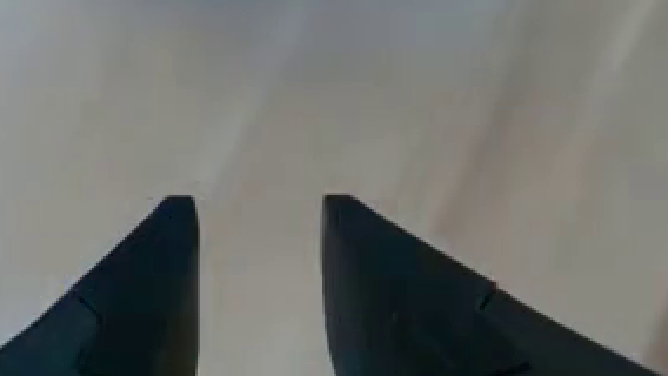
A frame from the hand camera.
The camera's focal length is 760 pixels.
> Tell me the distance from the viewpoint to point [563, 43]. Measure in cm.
24
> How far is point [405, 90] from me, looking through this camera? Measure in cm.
23
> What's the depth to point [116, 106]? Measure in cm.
22
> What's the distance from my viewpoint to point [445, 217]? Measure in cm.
24
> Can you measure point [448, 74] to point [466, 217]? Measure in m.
0.04
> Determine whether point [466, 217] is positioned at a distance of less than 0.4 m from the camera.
yep
